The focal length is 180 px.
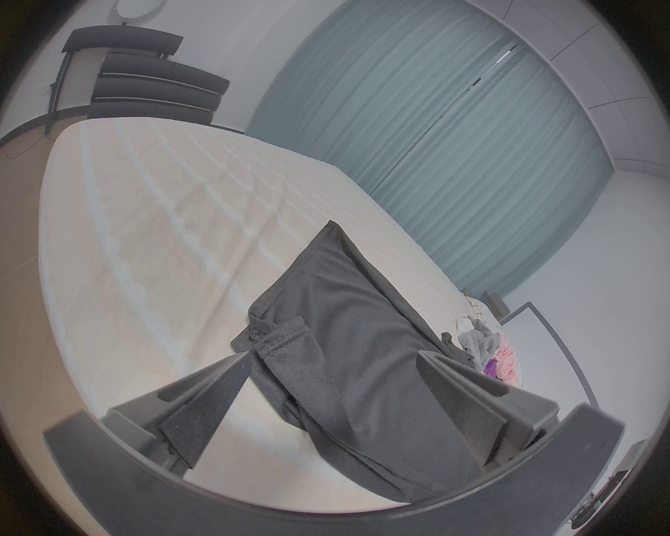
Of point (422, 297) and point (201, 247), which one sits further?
point (422, 297)

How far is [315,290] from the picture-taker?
0.227 metres

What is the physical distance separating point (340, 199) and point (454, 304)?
2.362 feet

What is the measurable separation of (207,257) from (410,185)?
160.7 centimetres

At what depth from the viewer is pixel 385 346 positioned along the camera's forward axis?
0.800 feet

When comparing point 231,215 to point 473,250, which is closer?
point 231,215

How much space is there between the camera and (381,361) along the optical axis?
219mm

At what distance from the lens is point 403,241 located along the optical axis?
88.6 cm

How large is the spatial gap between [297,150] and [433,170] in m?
1.284

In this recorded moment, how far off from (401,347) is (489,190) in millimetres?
1682

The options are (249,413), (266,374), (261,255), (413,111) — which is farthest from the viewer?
(413,111)

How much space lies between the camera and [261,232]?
23.8cm

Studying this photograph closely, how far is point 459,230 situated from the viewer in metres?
1.378

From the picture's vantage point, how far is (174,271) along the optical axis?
129 millimetres

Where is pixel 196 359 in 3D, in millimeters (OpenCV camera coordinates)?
(-98, 66, 102)

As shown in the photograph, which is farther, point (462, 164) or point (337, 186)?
point (462, 164)

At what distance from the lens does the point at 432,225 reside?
1.448 meters

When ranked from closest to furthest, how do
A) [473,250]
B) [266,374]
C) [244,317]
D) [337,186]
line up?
[266,374] → [244,317] → [337,186] → [473,250]

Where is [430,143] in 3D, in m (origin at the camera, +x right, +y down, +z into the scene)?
(0.794, -1.022, 1.190)

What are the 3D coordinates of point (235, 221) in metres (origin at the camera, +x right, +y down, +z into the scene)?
(-0.131, -0.061, 0.218)

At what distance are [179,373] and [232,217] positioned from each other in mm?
194

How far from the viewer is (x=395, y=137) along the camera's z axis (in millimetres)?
1274

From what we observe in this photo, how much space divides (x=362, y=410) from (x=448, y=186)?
5.508 ft
